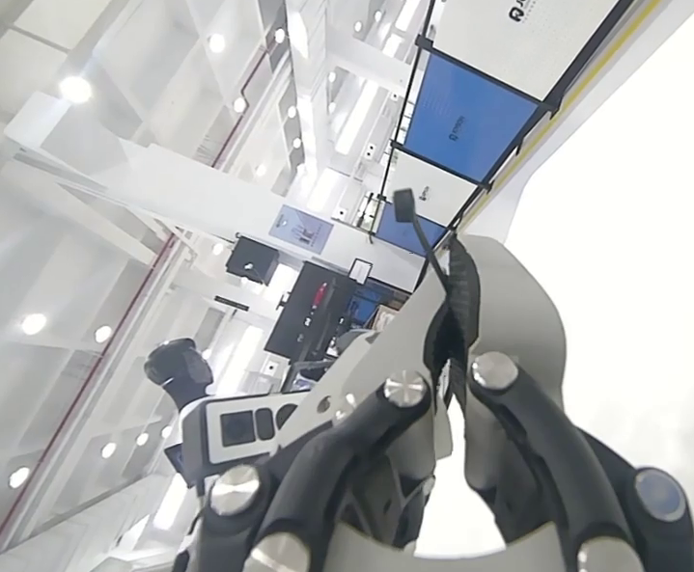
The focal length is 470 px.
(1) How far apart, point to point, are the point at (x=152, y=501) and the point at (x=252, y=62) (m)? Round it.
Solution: approx. 5.8 m
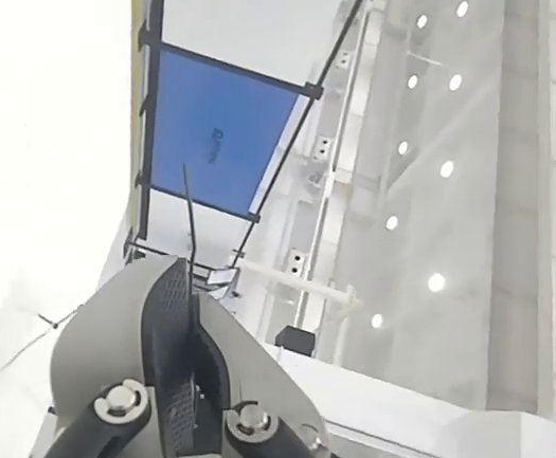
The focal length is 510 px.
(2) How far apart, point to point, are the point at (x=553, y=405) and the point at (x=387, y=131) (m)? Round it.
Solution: approx. 3.3 m
